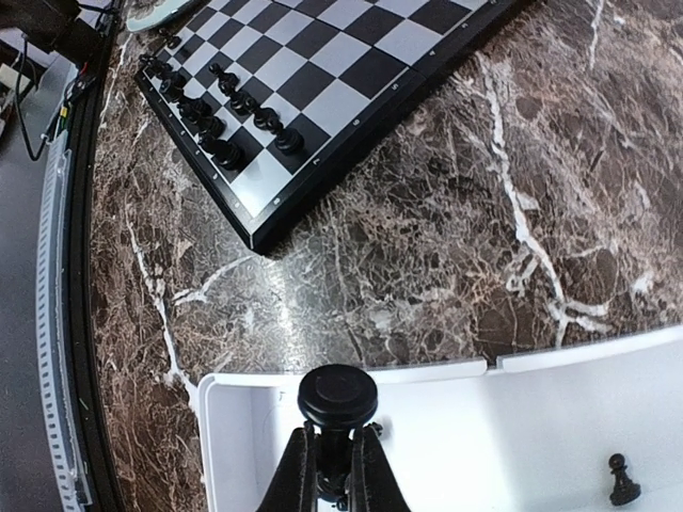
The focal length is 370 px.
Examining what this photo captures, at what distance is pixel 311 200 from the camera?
20.5 cm

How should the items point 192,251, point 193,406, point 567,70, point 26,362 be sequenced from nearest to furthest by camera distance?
point 567,70 < point 193,406 < point 192,251 < point 26,362

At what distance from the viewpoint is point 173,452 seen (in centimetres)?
21.1

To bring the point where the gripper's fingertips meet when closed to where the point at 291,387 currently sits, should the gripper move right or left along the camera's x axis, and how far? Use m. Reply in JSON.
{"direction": "left", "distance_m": 0.022}

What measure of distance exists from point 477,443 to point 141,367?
9.00 inches

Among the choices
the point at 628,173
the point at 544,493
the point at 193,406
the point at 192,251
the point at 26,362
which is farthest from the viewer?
the point at 26,362

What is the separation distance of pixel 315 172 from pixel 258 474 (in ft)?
0.563

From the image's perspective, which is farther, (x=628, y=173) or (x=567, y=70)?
(x=567, y=70)

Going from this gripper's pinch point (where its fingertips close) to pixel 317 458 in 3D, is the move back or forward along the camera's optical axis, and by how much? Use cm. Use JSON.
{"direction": "back", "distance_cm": 1.9}

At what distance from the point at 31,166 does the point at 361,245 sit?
553 mm

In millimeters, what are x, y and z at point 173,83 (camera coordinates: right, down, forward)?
(-137, -150, 272)

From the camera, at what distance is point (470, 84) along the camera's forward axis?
193mm

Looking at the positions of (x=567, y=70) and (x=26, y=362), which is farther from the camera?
(x=26, y=362)

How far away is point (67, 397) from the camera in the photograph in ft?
0.874

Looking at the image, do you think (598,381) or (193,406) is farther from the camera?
(193,406)

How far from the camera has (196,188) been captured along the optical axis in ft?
0.837

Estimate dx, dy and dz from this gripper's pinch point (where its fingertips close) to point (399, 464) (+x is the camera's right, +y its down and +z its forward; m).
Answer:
(0.033, 0.049, 0.062)

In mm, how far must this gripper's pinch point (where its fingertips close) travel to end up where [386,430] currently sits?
81

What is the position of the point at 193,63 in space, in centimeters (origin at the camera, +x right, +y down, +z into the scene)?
(-12.1, -17.0, 27.6)

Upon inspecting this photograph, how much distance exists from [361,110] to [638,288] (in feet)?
0.581

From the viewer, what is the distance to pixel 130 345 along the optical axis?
0.247 meters

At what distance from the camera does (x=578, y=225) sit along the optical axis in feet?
0.504

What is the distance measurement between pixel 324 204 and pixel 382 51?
10.4cm

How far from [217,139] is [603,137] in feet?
0.749

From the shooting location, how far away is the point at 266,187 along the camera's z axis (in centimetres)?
20.8

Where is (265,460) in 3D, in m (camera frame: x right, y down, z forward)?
(-0.037, 0.113, 0.179)

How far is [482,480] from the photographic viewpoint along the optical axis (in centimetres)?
14.0
